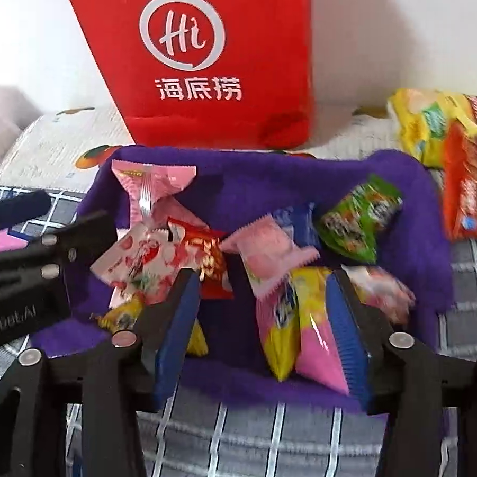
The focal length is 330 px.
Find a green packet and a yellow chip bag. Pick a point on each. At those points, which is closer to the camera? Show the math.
Green packet: pixel (349, 229), depth ≈ 26.0 cm
Yellow chip bag: pixel (425, 114), depth ≈ 31.8 cm
Depths: 26.0 < 31.8
Answer: green packet
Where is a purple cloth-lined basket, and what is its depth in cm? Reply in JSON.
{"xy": [236, 188], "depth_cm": 33.2}
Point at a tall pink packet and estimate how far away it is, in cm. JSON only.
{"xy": [266, 248], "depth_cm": 24.5}
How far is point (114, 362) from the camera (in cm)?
6.6
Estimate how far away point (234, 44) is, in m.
0.27
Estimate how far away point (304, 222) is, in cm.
27.5
